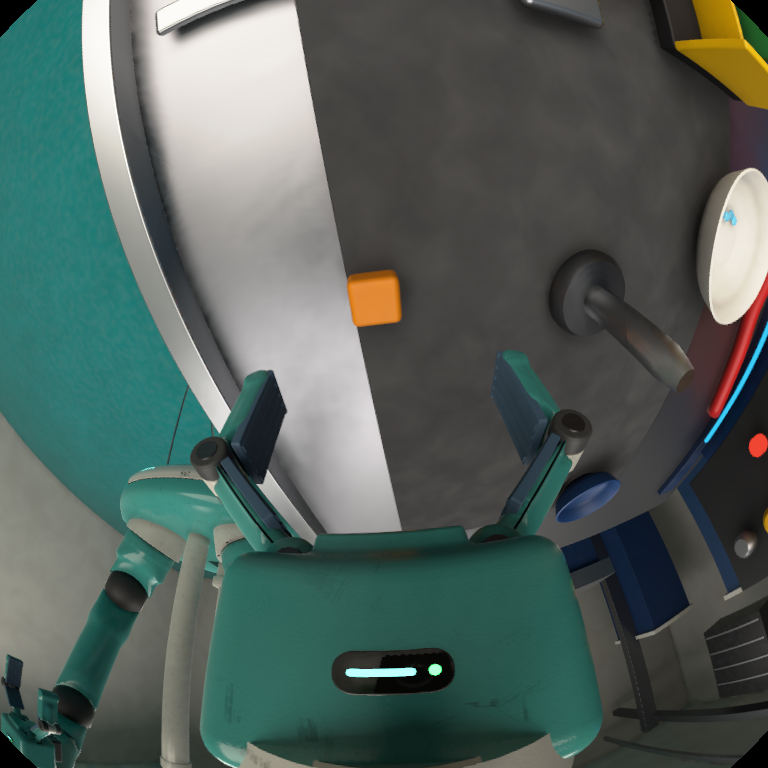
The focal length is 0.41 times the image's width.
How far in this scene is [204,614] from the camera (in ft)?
10.08

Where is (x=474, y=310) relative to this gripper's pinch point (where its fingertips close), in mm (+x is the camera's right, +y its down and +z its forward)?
(60, -49, 65)

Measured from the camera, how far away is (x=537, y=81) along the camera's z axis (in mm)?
103

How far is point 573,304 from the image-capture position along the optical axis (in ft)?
0.59

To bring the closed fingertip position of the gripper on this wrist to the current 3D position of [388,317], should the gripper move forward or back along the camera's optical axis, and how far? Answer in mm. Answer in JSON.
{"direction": "forward", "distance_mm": 44}

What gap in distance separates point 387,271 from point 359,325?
3.6 cm

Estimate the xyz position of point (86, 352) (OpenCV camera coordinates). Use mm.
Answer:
(-1615, -171, 1139)

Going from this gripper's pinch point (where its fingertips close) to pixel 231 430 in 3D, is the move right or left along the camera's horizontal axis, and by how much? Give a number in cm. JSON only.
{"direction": "left", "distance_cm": 5.5}

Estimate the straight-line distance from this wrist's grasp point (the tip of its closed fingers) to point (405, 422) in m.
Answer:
0.13

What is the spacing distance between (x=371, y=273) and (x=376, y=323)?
1.18 inches

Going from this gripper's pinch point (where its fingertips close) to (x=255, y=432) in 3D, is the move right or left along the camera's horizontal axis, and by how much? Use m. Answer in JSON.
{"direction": "left", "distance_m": 0.049}

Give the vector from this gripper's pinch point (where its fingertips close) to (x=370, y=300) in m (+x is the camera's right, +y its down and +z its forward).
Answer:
(-0.009, -0.046, 0.036)

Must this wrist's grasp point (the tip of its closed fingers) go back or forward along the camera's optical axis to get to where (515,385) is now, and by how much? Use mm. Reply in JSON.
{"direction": "back", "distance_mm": 26}

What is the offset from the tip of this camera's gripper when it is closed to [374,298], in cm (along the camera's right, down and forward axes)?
(-0.6, -4.7, 3.6)

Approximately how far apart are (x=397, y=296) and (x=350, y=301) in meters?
0.03

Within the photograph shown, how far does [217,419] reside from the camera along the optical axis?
22.0 centimetres

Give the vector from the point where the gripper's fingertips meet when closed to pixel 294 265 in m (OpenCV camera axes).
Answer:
(-0.056, -0.072, 0.042)

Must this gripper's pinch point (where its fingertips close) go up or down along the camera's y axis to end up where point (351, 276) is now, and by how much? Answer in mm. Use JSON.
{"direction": "up", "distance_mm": 62}

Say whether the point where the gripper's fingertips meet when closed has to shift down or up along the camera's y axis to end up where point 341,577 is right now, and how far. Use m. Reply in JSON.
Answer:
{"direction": "down", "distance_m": 0.036}

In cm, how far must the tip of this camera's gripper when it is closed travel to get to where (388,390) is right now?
10.3
